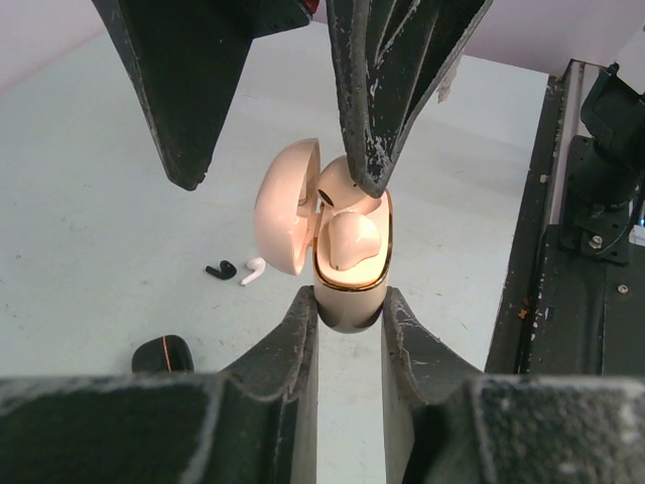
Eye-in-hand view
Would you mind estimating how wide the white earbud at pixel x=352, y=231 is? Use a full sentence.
The width of the white earbud at pixel x=352, y=231 is 0.5 inches.
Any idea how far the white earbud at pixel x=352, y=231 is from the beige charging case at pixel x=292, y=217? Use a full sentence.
The direct distance between the white earbud at pixel x=352, y=231 and the beige charging case at pixel x=292, y=217 works out to 0.7 inches.
